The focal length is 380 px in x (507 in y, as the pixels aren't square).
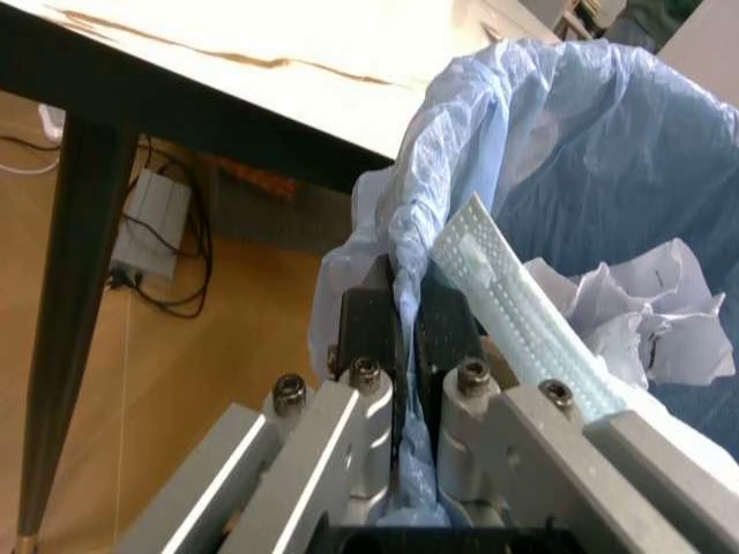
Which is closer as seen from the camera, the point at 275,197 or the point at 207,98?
the point at 207,98

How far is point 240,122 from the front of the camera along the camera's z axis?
22.6cm

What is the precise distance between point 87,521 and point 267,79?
0.698m

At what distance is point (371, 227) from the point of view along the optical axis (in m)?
0.134

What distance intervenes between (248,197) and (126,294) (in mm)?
350

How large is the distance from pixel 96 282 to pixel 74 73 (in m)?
0.176

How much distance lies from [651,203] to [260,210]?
98.4 centimetres

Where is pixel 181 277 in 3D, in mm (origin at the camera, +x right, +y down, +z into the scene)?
(-455, -3, 917)

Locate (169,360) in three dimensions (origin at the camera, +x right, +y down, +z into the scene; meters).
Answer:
(-0.434, 0.134, 0.816)

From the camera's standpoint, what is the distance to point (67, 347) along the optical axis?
1.142ft

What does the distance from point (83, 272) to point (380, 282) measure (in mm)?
310

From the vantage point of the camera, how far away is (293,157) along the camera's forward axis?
24.9 cm

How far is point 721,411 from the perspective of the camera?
0.589ft

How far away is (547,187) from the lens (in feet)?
0.612

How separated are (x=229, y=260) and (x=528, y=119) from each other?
0.961 meters

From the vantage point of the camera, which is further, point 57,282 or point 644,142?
point 57,282

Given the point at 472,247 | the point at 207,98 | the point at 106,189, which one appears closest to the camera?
the point at 472,247

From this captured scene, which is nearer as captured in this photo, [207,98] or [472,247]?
[472,247]

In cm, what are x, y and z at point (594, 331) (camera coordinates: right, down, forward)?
(10.4, 1.8, 17.0)

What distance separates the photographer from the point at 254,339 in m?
0.940

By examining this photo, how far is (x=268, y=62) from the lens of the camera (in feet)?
0.800

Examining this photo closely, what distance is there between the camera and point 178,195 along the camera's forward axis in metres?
0.993

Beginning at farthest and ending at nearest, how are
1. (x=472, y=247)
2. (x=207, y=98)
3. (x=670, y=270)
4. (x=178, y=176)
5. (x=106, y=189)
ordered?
(x=178, y=176), (x=106, y=189), (x=207, y=98), (x=670, y=270), (x=472, y=247)
